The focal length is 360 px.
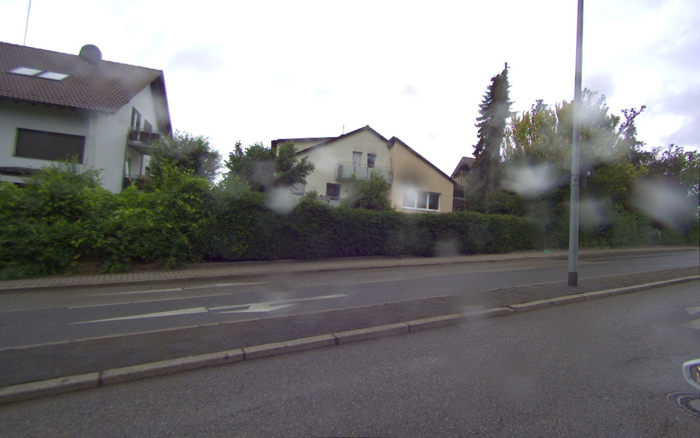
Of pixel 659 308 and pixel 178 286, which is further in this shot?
pixel 178 286

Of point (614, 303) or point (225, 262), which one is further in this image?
point (225, 262)

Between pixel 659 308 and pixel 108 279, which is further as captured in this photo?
pixel 108 279

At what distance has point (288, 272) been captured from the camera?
40.1ft

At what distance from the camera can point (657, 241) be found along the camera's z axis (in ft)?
112

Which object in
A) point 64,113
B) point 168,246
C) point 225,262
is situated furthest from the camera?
point 64,113

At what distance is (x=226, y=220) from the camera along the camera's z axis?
13.3m

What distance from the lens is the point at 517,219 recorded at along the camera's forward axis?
22639 millimetres

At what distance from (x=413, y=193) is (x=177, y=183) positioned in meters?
19.8

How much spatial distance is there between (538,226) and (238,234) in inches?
767

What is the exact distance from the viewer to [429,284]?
922 cm

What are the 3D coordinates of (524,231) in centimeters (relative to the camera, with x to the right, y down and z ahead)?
(1108, 62, 2308)

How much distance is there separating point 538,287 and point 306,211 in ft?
31.0

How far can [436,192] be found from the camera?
29.6 meters

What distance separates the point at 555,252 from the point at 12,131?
2959 centimetres

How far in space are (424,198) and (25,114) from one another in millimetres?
25072

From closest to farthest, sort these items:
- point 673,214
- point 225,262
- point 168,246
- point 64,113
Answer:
1. point 168,246
2. point 225,262
3. point 64,113
4. point 673,214

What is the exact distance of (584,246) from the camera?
25848 millimetres

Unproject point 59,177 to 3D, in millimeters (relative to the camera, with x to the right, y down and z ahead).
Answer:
(-9878, -1436, 12098)

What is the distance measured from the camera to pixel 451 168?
4703 centimetres

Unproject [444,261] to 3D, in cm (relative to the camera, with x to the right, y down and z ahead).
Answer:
(411, 170, 1602)

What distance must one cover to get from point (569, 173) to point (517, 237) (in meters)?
14.6

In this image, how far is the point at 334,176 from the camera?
29.1 metres
